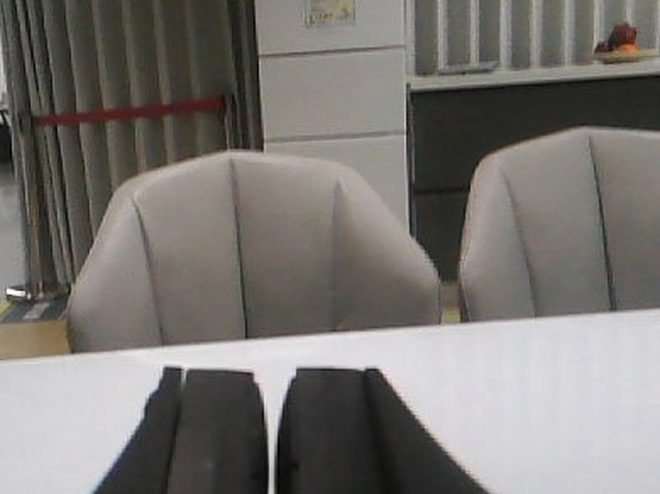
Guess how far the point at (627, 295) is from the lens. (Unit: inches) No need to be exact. 48 inches
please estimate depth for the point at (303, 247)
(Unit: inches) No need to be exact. 45 inches
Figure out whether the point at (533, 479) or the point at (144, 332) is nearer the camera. the point at (533, 479)
